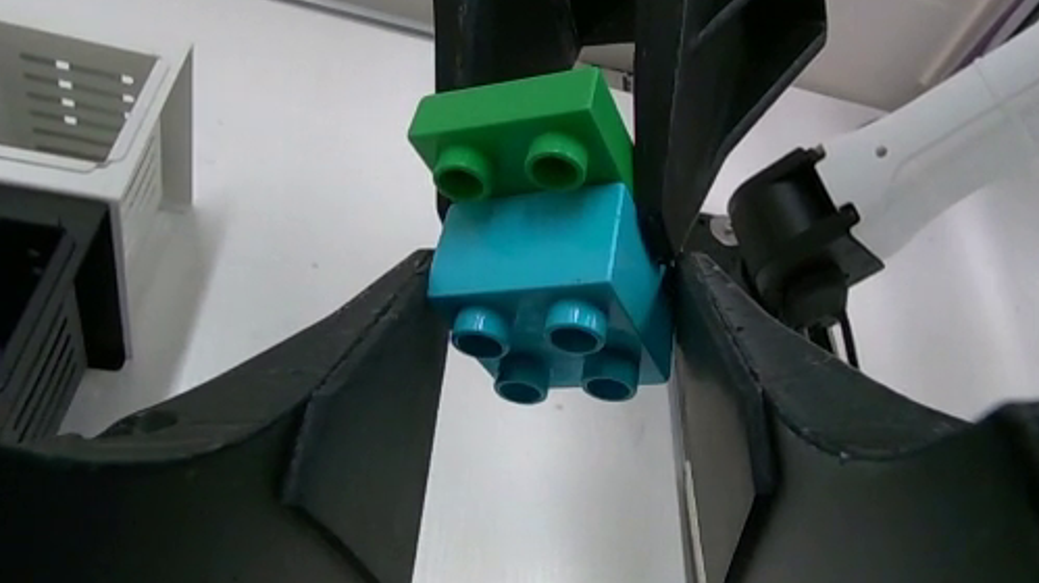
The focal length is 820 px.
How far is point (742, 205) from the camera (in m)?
0.496
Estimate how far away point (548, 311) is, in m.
0.125
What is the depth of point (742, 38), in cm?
17.2
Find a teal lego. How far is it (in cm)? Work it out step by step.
Location: (544, 277)
Opposite edges: (446, 314), (661, 286)
Span in the image = sqrt((661 - 446)^2 + (314 - 286)^2) = 217 px
True span ≈ 3.5 cm
Distance from the camera = focal length * true span / span in the image = 820 * 3.5 / 217 = 13.2 cm
